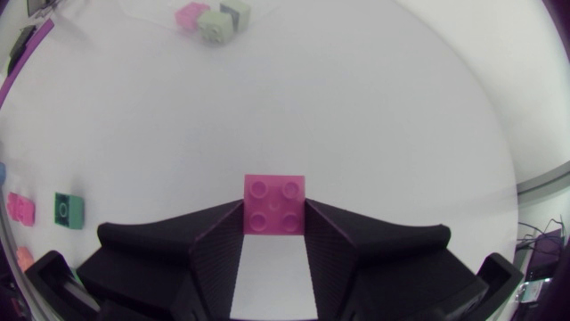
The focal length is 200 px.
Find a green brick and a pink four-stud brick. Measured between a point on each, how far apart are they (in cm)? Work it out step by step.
Green brick: at (215, 21), depth ~ 16.7 cm
Pink four-stud brick: at (273, 192), depth ~ 9.7 cm
Gap across the image ~ 16.1 cm
Depth gap = 16.7 - 9.7 = 7.0 cm
Total distance = sqrt(gap across the image**2 + depth gap**2) = sqrt(16.1**2 + 7.0**2) = 17.6 cm
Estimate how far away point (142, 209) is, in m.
0.14
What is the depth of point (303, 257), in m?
0.14
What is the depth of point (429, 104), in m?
0.22
